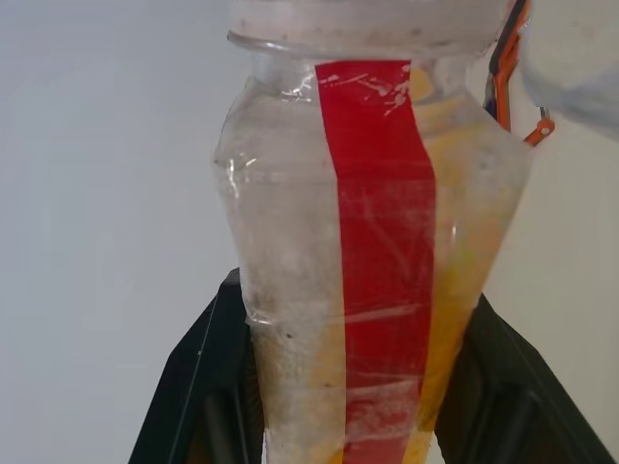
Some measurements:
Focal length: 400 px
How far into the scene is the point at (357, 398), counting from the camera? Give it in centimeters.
The point at (357, 398) sits about 6.7 cm away.
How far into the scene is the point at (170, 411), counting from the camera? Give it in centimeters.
The point at (170, 411) sits about 5.8 cm away.
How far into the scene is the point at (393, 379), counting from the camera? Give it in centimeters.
The point at (393, 379) sits about 6.4 cm away.
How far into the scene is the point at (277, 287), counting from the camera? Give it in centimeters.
The point at (277, 287) sits about 6.2 cm away.
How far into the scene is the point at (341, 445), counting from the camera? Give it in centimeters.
The point at (341, 445) sits about 6.9 cm away.
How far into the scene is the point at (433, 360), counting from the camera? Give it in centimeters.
The point at (433, 360) sits about 6.2 cm away.
